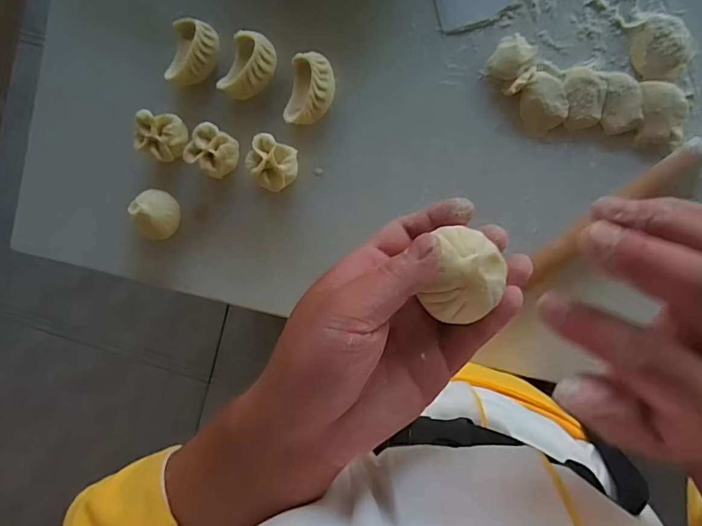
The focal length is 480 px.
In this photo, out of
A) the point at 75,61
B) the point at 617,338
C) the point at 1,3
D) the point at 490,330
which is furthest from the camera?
the point at 1,3

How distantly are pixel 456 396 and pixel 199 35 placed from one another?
402 mm

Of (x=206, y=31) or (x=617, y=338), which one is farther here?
(x=206, y=31)

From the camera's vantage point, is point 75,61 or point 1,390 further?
point 1,390

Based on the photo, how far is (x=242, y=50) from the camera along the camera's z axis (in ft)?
1.499

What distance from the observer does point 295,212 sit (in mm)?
490

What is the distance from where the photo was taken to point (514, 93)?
44.9cm

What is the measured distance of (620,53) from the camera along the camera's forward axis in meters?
0.449

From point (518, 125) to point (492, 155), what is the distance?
3.6cm

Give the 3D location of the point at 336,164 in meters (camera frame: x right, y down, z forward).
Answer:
(-0.015, -0.099, 0.481)

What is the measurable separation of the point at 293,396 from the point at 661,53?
17.78 inches

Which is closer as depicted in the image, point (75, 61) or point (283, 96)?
point (283, 96)

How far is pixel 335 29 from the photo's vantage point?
48.2cm

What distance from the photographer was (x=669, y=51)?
1.411 feet

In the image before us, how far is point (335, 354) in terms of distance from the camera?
201mm

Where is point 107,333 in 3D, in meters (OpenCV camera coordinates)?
(-0.742, 0.215, 1.460)

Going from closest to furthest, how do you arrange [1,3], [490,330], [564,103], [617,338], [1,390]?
[617,338] < [490,330] < [564,103] < [1,3] < [1,390]

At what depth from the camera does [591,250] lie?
0.175 metres

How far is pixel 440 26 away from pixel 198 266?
1.110 feet

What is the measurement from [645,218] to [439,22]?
0.357 meters

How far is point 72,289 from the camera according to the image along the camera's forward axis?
1456 millimetres

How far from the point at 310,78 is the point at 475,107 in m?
0.160

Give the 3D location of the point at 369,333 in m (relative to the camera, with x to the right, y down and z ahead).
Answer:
(0.008, 0.031, 0.208)
